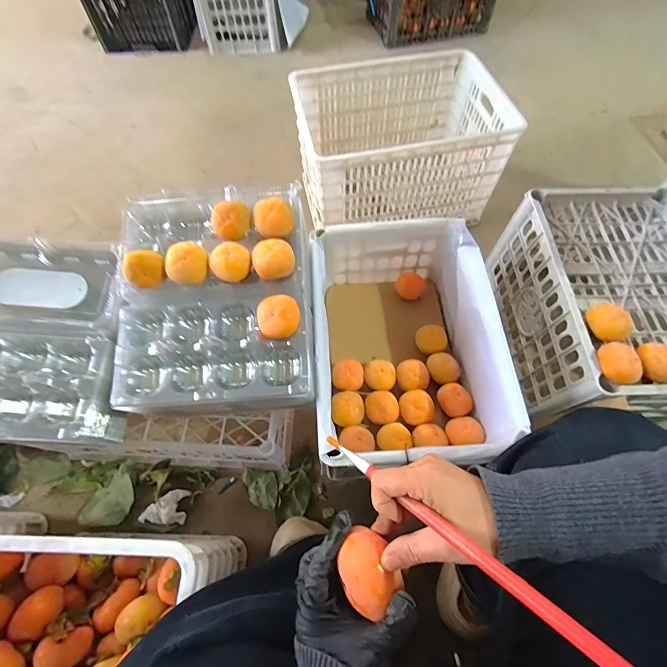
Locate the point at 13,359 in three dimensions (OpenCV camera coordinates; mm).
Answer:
(-448, 37, 495)

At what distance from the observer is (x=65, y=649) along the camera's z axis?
42.8 centimetres

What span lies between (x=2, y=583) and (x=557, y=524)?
654 mm

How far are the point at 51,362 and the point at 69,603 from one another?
342 millimetres

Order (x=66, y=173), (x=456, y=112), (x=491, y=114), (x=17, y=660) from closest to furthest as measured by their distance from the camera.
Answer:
1. (x=17, y=660)
2. (x=491, y=114)
3. (x=456, y=112)
4. (x=66, y=173)

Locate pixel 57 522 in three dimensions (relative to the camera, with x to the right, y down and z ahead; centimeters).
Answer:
(-52.4, 35.8, 67.1)

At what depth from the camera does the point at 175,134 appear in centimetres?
123.5

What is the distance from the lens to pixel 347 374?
650 millimetres

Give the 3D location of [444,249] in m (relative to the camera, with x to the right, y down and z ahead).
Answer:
(0.217, -0.163, 0.690)

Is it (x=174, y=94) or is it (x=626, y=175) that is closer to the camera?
(x=626, y=175)

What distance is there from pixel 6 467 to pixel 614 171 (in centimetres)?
184.1

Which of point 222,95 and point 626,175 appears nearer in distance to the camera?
point 626,175

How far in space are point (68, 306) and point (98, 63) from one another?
147.4 cm

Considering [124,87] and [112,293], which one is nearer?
[112,293]

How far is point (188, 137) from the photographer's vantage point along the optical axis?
4.067 feet

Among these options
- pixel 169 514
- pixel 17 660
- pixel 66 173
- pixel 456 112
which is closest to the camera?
pixel 17 660

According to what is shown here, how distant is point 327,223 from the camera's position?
88.8 cm

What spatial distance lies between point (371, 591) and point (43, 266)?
0.657 m

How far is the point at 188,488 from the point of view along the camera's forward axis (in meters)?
0.680

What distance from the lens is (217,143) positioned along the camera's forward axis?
123.0cm

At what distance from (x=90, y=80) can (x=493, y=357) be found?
1.756 metres

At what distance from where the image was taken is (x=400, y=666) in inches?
19.31

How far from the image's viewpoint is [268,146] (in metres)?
1.195
